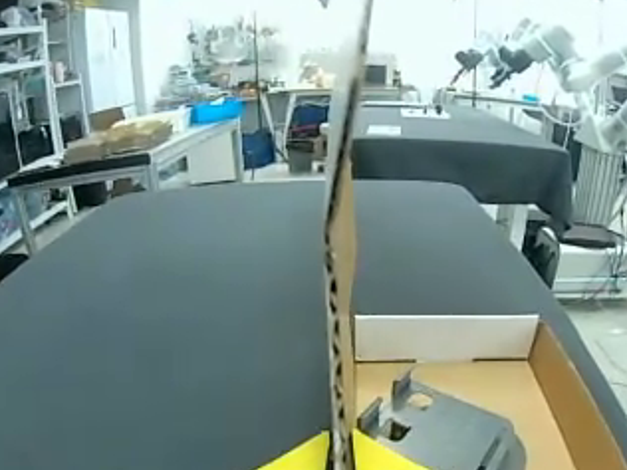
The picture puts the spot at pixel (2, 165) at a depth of 237.4 cm.
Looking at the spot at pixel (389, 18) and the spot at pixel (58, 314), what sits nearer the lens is the spot at pixel (58, 314).
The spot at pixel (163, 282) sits 44.4 cm from the camera.
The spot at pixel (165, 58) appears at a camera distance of 428.9 cm.
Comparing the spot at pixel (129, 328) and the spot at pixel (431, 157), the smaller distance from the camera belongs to the spot at pixel (129, 328).
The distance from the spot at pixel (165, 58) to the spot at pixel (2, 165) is 247.6 cm.
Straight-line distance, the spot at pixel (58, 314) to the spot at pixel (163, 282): 12.9 cm.
